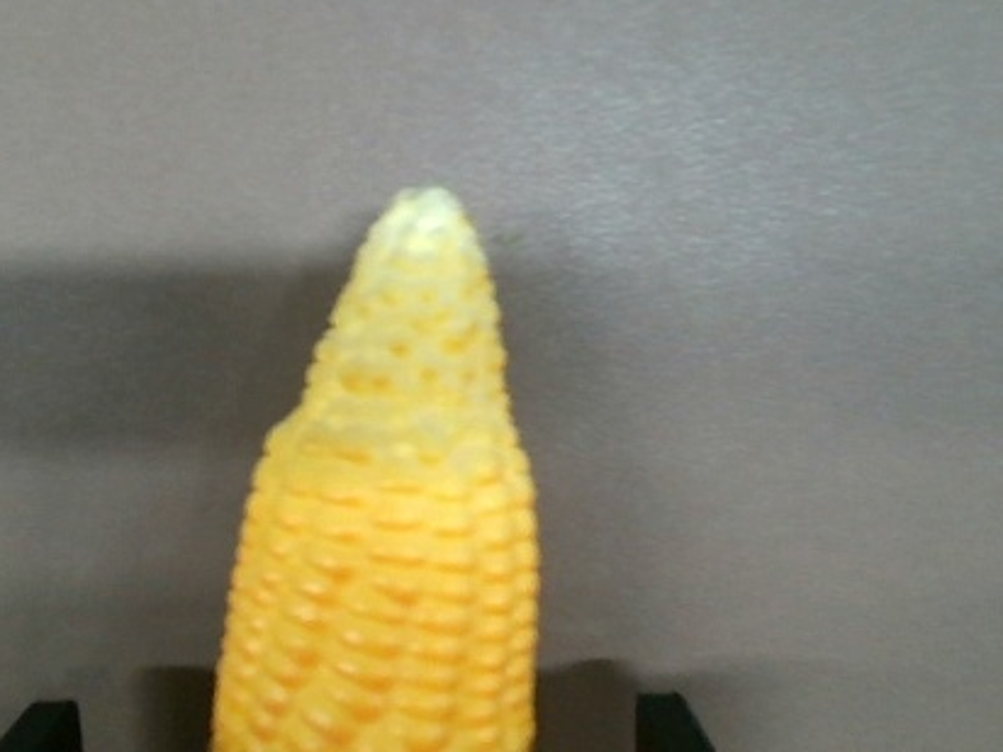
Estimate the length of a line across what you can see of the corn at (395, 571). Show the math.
True span ≈ 3.9 cm
Opposite edges: (238, 563), (537, 580)
Apparent span = √((537 − 238)² + (580 − 563)²) = 299 px
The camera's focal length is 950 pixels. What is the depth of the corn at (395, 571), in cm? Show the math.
Distance from the camera = focal length × true span ÷ apparent span = 950 × 3.9 ÷ 299 = 12.4 cm
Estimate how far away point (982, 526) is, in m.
0.151
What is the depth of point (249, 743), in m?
0.119
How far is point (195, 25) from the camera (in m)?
0.142
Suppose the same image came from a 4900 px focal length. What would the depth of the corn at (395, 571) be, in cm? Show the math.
Distance from the camera = focal length × true span ÷ apparent span = 4900 × 3.9 ÷ 299 = 63.9 cm
